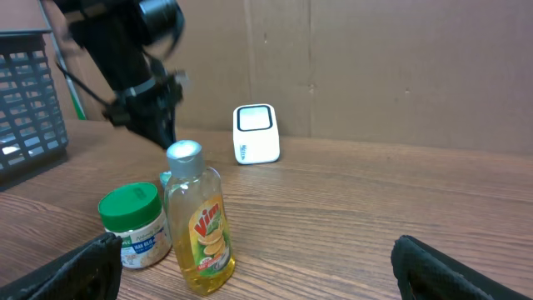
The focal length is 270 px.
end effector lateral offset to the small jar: left: 15 cm
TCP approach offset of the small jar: 17 cm
